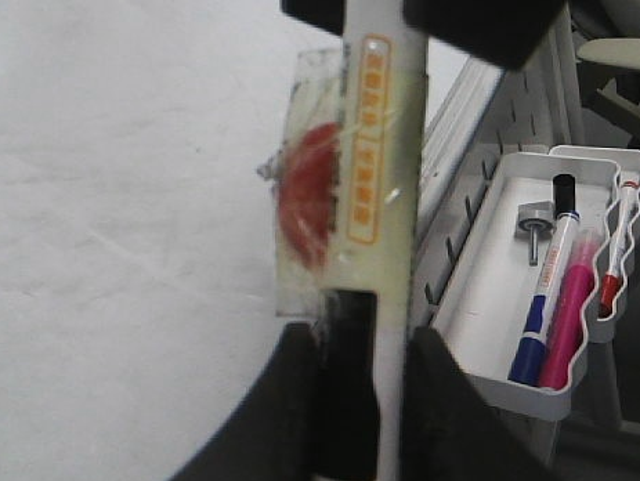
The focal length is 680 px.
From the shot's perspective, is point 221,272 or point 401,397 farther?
point 221,272

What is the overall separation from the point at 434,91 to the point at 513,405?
19.0cm

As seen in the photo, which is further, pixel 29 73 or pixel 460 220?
pixel 460 220

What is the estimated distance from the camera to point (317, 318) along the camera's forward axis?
0.332 feet

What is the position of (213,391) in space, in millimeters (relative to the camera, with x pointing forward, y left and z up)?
(211, 31, -45)

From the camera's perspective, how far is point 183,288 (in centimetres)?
22.2

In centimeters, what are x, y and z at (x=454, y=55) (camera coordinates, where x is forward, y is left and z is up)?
(33.6, -6.8, 9.3)

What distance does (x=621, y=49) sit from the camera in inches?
27.55

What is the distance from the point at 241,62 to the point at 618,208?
0.31 meters

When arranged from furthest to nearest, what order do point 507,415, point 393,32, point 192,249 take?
point 507,415
point 192,249
point 393,32

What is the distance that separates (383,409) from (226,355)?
0.416 ft

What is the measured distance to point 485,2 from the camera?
8.8 cm

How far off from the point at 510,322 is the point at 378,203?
1.147 feet

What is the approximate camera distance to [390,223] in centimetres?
9.5

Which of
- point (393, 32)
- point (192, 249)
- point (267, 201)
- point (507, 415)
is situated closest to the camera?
point (393, 32)

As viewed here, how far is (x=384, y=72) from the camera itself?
92 millimetres

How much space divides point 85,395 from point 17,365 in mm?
19

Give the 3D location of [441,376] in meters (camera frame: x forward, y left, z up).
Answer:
(0.095, -0.017, -0.019)

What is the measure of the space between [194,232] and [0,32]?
0.09m

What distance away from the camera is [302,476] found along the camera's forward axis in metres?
0.08

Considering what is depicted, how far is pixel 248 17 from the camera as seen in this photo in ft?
0.94

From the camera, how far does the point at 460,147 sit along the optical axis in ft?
0.98

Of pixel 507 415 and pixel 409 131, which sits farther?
pixel 507 415
